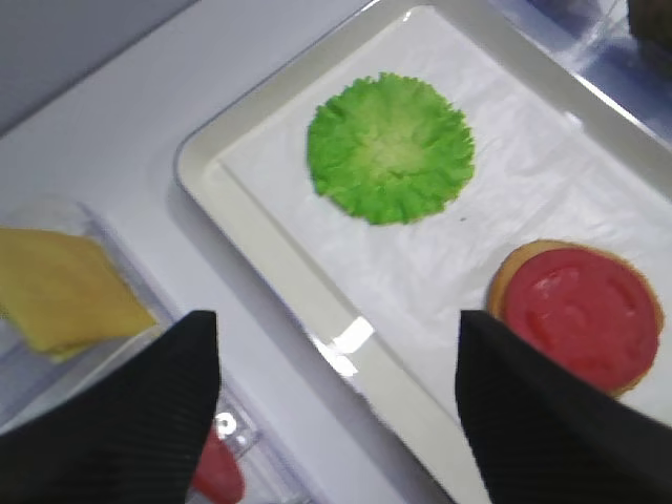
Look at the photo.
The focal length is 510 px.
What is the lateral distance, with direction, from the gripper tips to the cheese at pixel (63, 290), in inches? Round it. 6 in to the left, more or less.
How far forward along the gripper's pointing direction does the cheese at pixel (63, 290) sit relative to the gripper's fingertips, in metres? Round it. Around 0.14 m to go.
